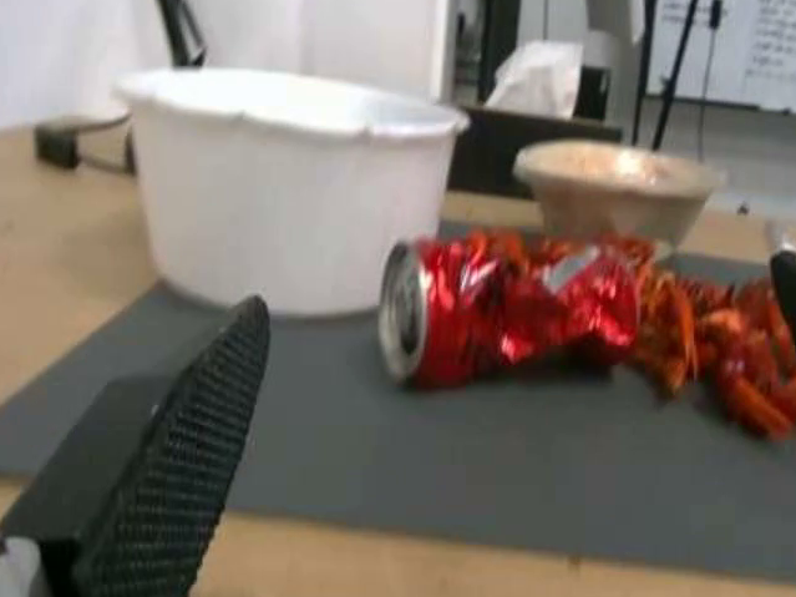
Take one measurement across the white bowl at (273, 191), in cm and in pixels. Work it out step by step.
True size ~ 17.4 cm
Opposite edges: (138, 170), (437, 217)
Size in the image = sqrt((437 - 138)**2 + (217 - 170)**2) = 303 px
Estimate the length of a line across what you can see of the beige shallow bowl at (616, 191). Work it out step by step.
True size ~ 14.0 cm
Opposite edges: (529, 185), (706, 199)
Size in the image = sqrt((706 - 529)**2 + (199 - 185)**2) = 178 px
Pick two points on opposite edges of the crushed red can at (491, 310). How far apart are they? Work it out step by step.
True size ~ 13.5 cm
Opposite edges: (379, 316), (638, 303)
Size in the image = sqrt((638 - 379)**2 + (316 - 303)**2) = 259 px
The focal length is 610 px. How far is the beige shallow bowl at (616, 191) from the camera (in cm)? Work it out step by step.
Distance = focal length * true size / size in the image = 610 * 14.0 / 178 = 48.0 cm
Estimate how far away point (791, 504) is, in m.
0.248
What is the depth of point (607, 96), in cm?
265.8
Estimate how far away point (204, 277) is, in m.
0.336
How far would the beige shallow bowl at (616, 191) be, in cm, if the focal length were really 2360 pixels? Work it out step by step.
Distance = focal length * true size / size in the image = 2360 * 14.0 / 178 = 185.6 cm
